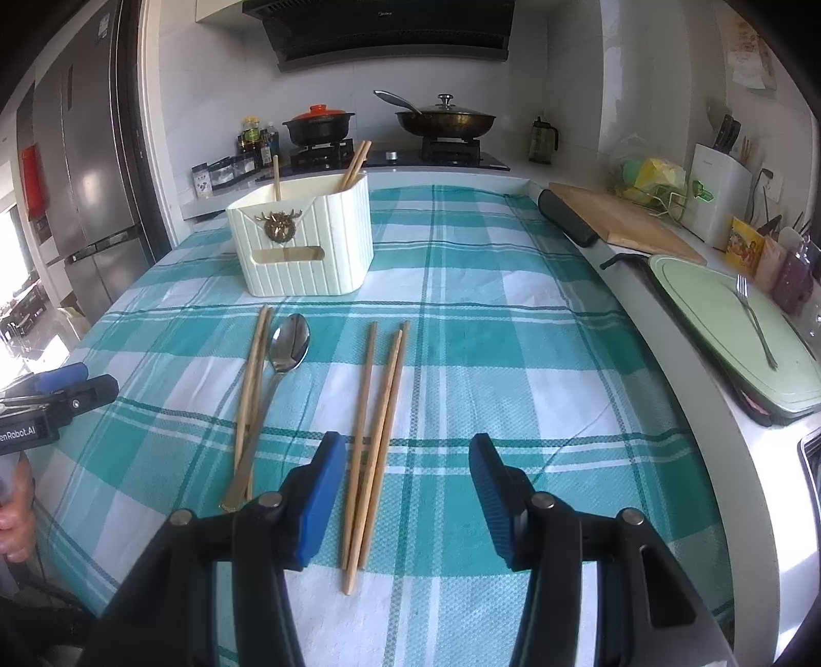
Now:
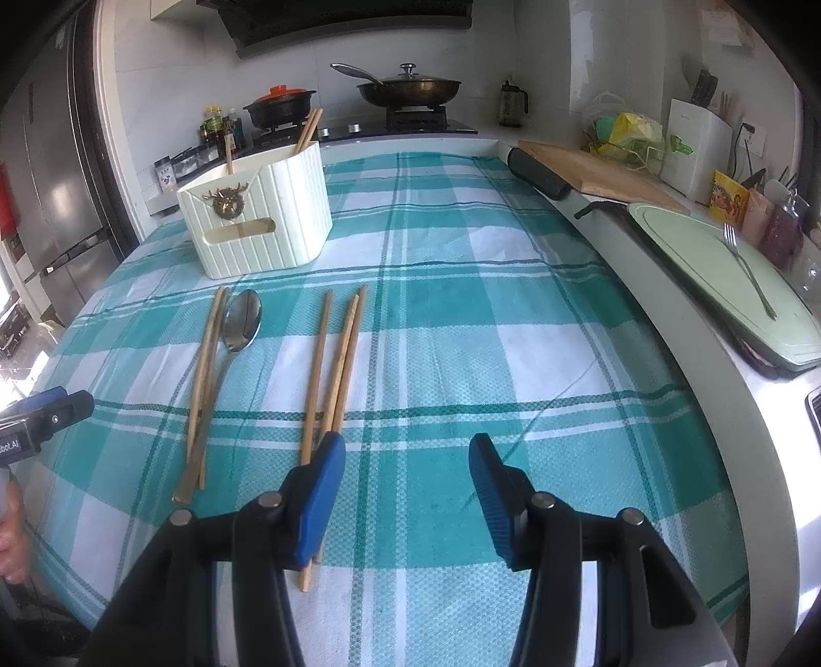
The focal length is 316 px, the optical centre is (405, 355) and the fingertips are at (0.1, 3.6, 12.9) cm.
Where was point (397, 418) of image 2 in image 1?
[437, 447]
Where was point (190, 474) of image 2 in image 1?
[237, 484]
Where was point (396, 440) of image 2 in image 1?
[436, 467]
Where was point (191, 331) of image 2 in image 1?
[235, 346]
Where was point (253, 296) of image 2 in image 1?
[301, 321]
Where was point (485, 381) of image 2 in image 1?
[515, 419]
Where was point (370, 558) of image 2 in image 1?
[409, 567]
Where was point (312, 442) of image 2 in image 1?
[360, 463]
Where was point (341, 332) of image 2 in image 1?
[387, 365]
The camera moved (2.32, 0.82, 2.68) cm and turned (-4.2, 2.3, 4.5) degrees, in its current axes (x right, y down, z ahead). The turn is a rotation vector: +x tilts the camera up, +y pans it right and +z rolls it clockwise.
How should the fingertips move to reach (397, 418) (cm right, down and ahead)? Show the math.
Same point in image 1: (437, 447)
Lens distortion: small
Corrected for the turn = (437, 447) rotated by (4.2, -2.3, -4.5) degrees = (430, 420)
Parallax in x = 430 - 397 = 33 px
Pixels from centre = 430 - 405 = 25 px
Depth = (focal length * move right - pixels from centre * move ahead) / parallax = (316 * 2.32 - 25 * 2.68) / 33 = (733.12 - 67) / 33 = 666.12 / 33 = 20.2 cm
Right of the camera = (x - centre x) * depth / focal length = (397 - 405) * 20.2 / 316 = -0.5 cm
Down from the camera = (y - centre y) * depth / focal length = (418 - 355) * 20.2 / 316 = 4.0 cm
From the fingertips = (right, down, depth) - fingertips = (-0.5, 4.0, 20.2) - (0.1, 3.6, 12.9) = (-0.6, 0.4, 7.3) cm
Between the fingers? no
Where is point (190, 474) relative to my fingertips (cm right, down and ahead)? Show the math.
Same point in image 1: (237, 484)
Lens distortion: too large to triangulate
Estimated depth: about 16.2 cm
Right of the camera: about -14.2 cm
Down from the camera: about 7.9 cm
From the fingertips = (right, down, depth) - fingertips = (-14.2, 7.9, 16.2) - (0.1, 3.6, 12.9) = (-14.3, 4.3, 3.3) cm
Between the fingers? no
